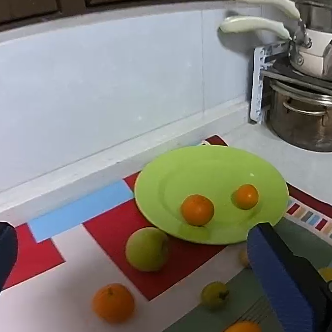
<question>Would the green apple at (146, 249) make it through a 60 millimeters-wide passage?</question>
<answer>Yes</answer>
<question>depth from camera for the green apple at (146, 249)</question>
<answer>302 millimeters</answer>
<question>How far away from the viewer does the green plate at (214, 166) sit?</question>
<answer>472 millimeters</answer>
